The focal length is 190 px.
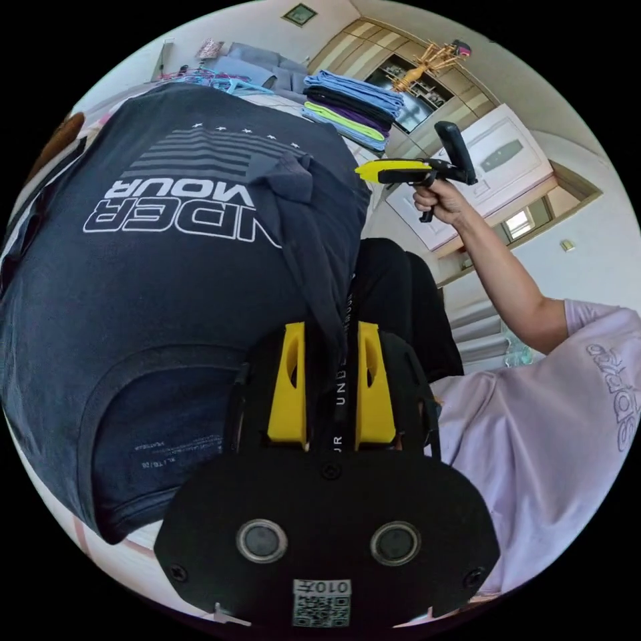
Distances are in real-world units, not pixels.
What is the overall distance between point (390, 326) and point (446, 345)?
0.20m

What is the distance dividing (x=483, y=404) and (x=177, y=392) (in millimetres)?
365

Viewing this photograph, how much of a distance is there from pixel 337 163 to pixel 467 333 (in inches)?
50.49

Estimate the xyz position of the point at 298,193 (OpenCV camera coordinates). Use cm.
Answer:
(-3.3, -18.4, 22.1)

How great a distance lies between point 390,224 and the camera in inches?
79.30

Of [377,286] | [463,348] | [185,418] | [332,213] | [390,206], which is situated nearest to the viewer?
[185,418]

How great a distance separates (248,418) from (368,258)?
38.1 centimetres

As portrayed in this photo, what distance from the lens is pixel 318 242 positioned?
22.7cm

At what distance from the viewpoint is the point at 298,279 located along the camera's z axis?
0.662 feet

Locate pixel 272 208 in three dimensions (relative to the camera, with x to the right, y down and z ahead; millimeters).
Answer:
(-62, -146, 201)

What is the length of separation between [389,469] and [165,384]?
0.14 metres

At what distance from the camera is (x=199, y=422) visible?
11.3cm

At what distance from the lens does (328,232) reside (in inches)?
9.90

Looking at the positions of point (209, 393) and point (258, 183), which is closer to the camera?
point (209, 393)

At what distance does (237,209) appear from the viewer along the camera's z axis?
6.91 inches

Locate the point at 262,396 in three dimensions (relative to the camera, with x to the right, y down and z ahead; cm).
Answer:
(-2.6, 3.0, 7.5)

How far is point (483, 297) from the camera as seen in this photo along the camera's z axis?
1.15 metres

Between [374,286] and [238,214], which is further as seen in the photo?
[374,286]

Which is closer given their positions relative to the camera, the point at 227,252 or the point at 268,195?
the point at 227,252

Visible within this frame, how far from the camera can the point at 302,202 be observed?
9.11 inches

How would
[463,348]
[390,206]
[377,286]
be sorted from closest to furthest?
[377,286], [463,348], [390,206]

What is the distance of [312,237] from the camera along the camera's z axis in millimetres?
223

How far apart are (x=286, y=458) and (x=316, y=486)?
1.3cm
